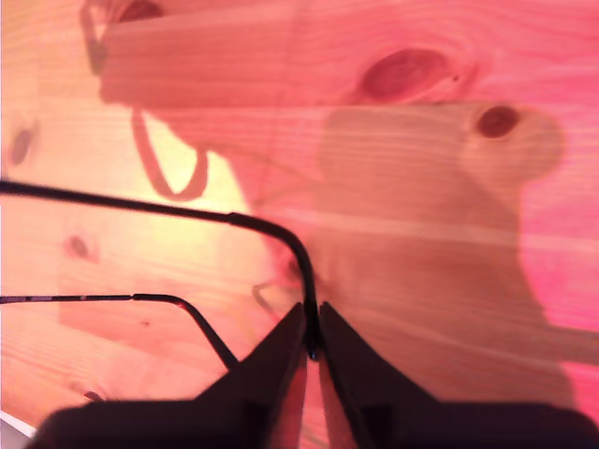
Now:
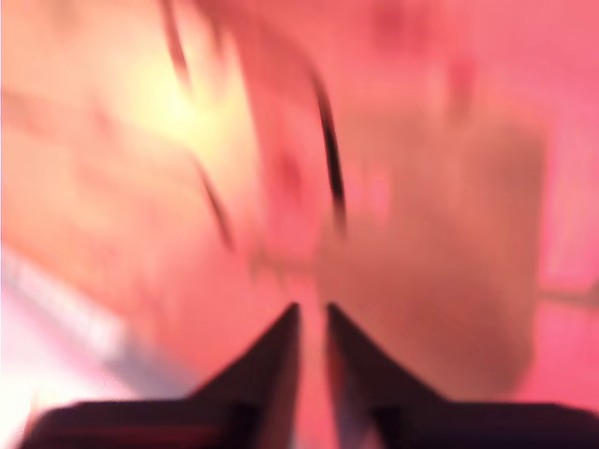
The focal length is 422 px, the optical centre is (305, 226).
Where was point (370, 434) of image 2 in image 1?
on the gripper
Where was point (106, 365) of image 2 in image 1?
out of view
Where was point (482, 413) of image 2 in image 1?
on the gripper
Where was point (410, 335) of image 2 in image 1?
hidden
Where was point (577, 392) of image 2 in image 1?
out of view
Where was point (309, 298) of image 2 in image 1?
hidden
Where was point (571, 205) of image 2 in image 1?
out of view
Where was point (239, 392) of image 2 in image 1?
on the gripper
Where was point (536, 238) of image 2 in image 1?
out of view
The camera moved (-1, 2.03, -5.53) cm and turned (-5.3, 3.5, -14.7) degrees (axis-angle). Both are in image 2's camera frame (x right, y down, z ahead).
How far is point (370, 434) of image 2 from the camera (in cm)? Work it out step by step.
Match in image 1: it moves with the camera, so can't triangulate
Estimated depth ~ 7.6 cm
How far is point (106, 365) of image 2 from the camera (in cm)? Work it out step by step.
Match in image 1: out of view, so can't triangulate
Estimated depth ~ 33.6 cm
